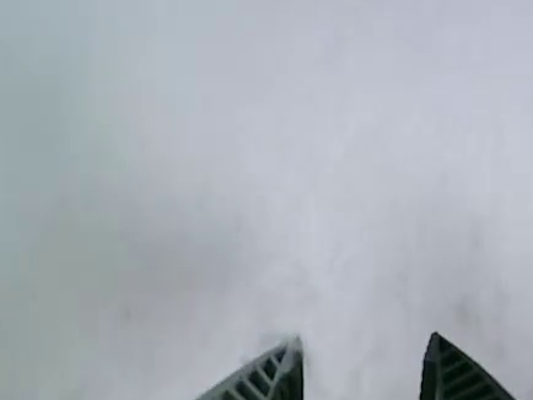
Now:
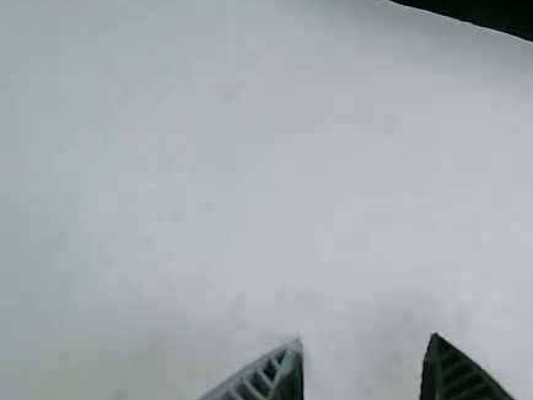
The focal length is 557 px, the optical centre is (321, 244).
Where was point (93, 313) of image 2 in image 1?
[93, 219]
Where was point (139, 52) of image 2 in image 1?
out of view
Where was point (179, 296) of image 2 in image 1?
[180, 201]
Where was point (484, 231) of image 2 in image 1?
[510, 126]
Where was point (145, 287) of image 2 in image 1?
[144, 191]
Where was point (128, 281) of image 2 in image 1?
[125, 184]
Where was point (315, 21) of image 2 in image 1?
out of view
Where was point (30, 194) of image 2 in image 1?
[10, 80]
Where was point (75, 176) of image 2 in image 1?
[57, 57]
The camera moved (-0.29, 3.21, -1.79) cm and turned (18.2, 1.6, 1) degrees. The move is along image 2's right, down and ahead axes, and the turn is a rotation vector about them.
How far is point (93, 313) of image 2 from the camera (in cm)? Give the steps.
Match in image 1: (93, 219)
Lens distortion: small
With the camera's turn undone = (93, 219) rotated by (-18.2, -1.6, -1) degrees = (66, 405)
Shift in y = 405 - 313 = 92 px
Pixels from centre = 405 - 244 = 161 px
Depth = (focal length * move down - pixels from centre * move ahead) / shift = (557 * 3.21 - 161 * (-1.79)) / 92 = (1787.97 - (-288.19)) / 92 = 2076.16 / 92 = 22.6 cm
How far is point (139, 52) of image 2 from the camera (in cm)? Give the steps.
Match in image 1: out of view, so can't triangulate
Estimated depth ≈ 31.3 cm
